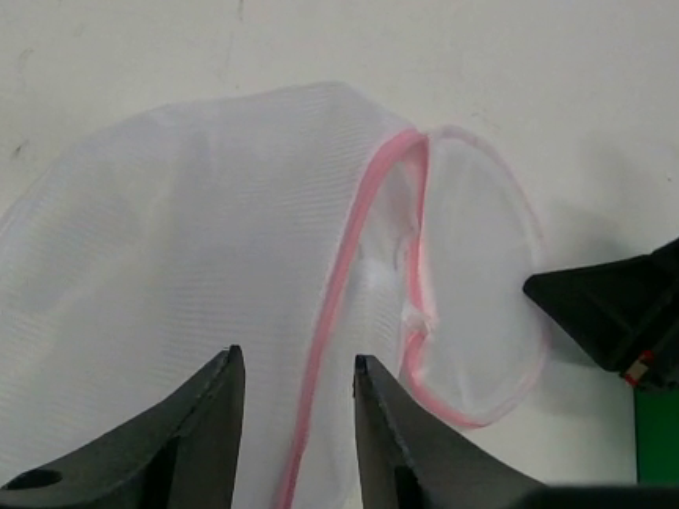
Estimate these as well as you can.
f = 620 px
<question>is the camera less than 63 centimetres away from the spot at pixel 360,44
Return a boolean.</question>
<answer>true</answer>
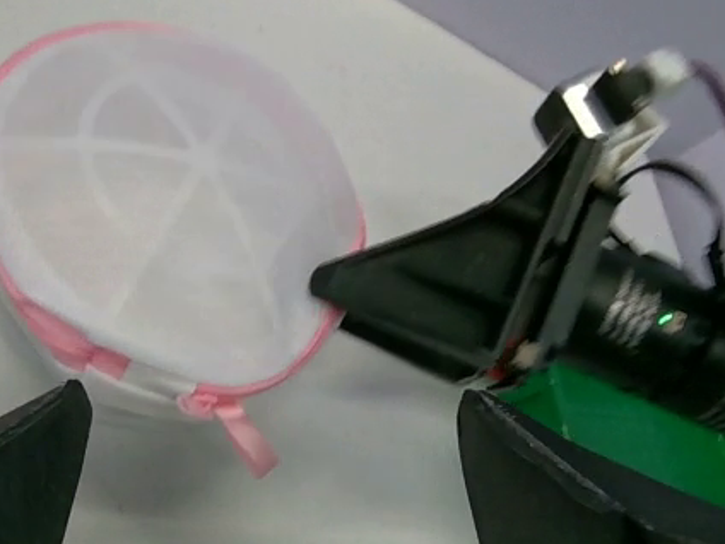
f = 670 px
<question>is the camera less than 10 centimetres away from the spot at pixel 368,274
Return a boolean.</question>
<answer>false</answer>
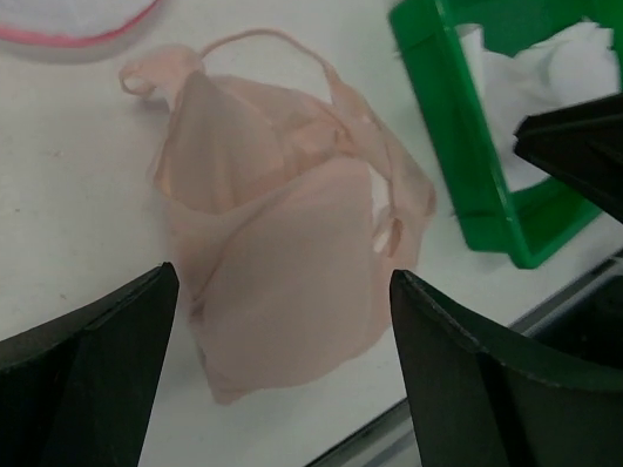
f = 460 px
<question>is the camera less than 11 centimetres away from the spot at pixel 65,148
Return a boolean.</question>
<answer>false</answer>
